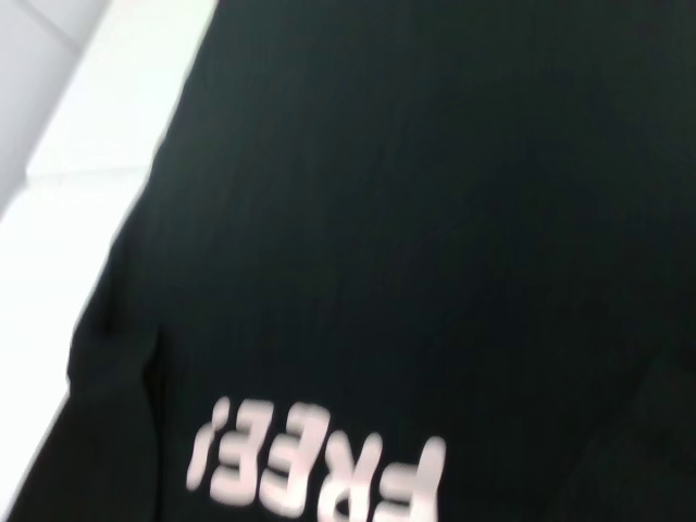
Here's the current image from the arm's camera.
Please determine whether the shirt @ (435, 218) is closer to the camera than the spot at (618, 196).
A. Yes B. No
B
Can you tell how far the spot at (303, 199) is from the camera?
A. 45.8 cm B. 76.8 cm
A
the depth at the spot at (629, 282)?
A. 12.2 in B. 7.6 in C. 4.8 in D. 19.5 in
A
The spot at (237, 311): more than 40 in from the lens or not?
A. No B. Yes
A
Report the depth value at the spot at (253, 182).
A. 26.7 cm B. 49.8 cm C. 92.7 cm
B
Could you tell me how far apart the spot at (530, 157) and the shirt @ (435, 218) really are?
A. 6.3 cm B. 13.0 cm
A
